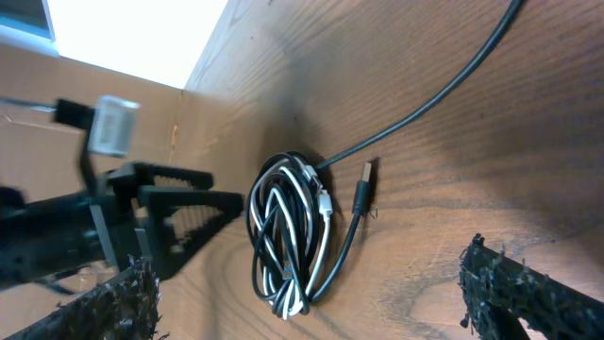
Find the distance between the small plug at pixel (361, 194) and the camera.
1. 42.2 centimetres
2. 19.8 centimetres
3. 89.7 centimetres
2. 19.8 centimetres

Tell me if the tool tip is pointed at the small plug at pixel (361, 194) with no more than 2 centimetres of miss.
1. No
2. Yes
1. No

